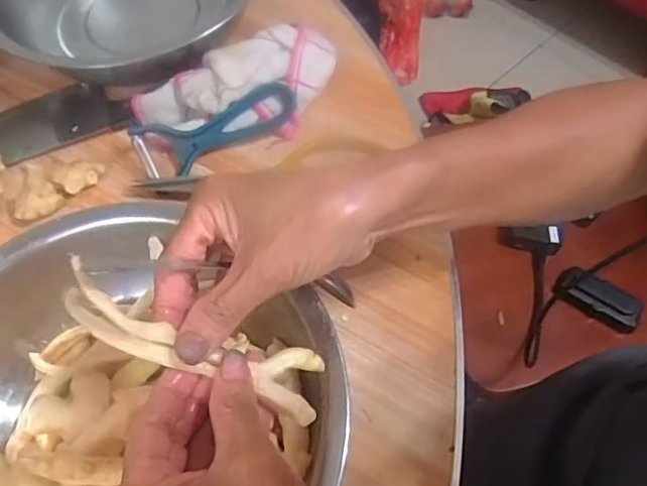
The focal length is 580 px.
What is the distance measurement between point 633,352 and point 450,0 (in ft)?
4.352

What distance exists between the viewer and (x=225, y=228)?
0.298m

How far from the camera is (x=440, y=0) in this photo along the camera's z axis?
1608mm

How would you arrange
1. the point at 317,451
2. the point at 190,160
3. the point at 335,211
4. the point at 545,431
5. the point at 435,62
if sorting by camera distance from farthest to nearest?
the point at 435,62 > the point at 190,160 > the point at 545,431 > the point at 317,451 > the point at 335,211

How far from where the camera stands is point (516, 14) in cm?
161.3

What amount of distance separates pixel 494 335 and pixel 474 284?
0.240ft

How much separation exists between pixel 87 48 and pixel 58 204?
193 mm

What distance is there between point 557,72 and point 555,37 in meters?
0.125

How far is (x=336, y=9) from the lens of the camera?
1.931 feet

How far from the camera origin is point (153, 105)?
0.522m

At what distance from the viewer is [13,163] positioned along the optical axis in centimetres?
51.8

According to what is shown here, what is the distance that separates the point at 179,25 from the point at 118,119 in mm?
152

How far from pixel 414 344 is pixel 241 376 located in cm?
17.2

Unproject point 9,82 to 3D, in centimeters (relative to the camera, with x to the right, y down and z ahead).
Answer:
(-31.8, -16.3, 58.6)

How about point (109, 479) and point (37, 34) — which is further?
point (37, 34)

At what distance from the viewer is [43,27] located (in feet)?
1.879

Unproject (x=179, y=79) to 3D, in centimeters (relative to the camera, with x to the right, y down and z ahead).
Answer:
(-12.6, -14.4, 51.0)

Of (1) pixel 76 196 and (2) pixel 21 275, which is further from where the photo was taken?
(1) pixel 76 196

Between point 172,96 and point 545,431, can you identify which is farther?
point 172,96

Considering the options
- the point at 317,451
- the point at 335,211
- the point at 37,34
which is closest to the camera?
the point at 335,211

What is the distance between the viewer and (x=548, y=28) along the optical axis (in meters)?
1.593

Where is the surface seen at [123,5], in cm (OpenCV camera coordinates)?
(-21.2, -25.1, 61.3)

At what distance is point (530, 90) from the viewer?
4.812ft
